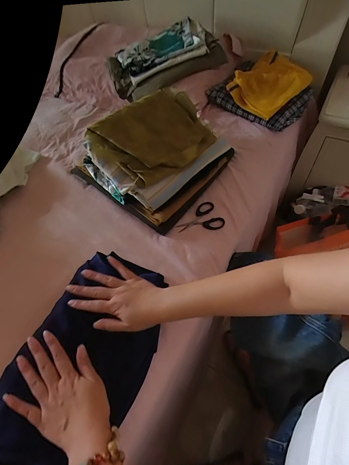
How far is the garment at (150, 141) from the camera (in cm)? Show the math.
Opposite edges: (95, 165), (196, 111)
Real span parallel to the image plane ≈ 24.6 cm
Apparent span = √((196 - 95)² + (165 - 111)²) = 115 px
Focal length ≈ 260 px
Distance = focal length × real span / apparent span = 260 × 24.6 / 115 = 55.6 cm
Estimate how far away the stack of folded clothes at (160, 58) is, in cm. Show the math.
Opposite edges: (110, 78), (214, 37)
Real span parallel to the image plane ≈ 31.9 cm
Apparent span = √((214 - 110)² + (78 - 37)²) = 112 px
Distance = focal length × real span / apparent span = 260 × 31.9 / 112 = 74.1 cm
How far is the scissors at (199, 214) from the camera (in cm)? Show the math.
Opposite edges: (175, 226), (223, 226)
Real span parallel to the image plane ≈ 10.9 cm
Apparent span = 223 - 175 = 48 px
Distance = focal length × real span / apparent span = 260 × 10.9 / 48 = 59.0 cm
